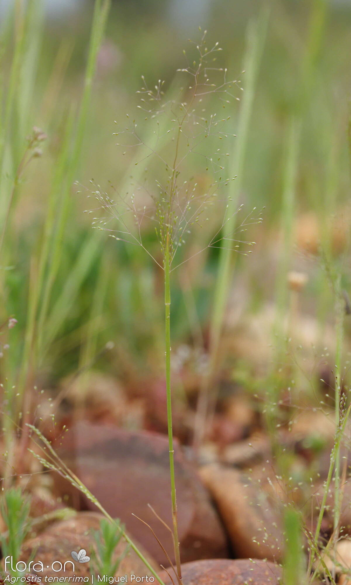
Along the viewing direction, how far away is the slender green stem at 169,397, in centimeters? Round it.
19 centimeters
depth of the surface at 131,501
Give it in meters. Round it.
0.28 meters
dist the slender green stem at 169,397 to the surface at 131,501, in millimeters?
113 millimeters
